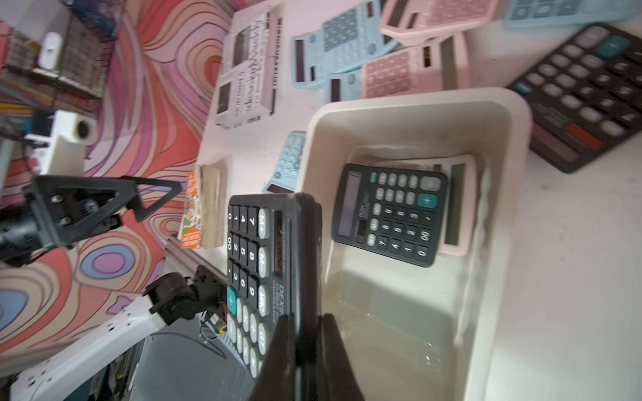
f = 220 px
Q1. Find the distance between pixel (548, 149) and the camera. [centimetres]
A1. 24.8 centimetres

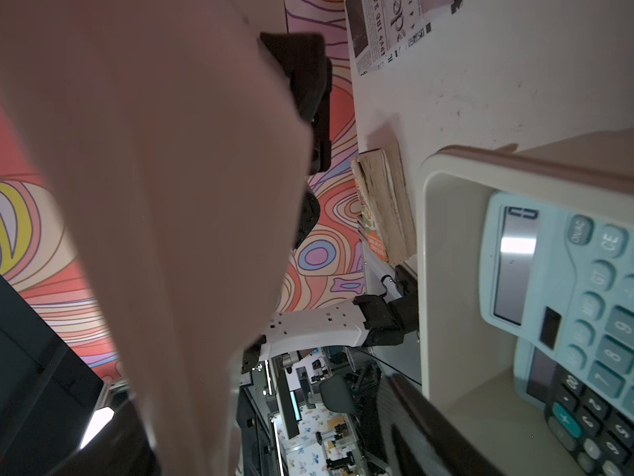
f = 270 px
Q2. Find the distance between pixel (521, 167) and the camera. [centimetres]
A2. 13.0 centimetres

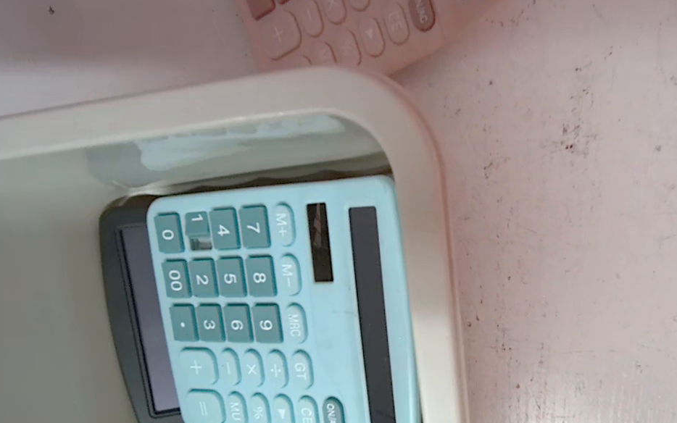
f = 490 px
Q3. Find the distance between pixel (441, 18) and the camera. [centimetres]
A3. 24.2 centimetres

